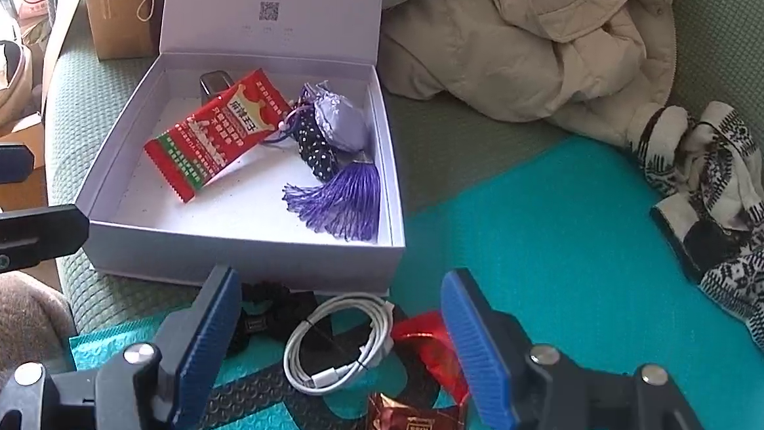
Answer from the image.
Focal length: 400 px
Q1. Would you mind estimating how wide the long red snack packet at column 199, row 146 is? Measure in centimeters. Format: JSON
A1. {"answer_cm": 5.4}

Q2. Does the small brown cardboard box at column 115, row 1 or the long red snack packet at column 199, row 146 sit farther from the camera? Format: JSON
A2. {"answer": "small brown cardboard box"}

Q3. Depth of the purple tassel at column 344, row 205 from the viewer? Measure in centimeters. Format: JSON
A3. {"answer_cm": 31.9}

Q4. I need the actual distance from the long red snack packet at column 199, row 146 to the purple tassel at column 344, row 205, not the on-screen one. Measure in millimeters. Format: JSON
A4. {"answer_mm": 130}

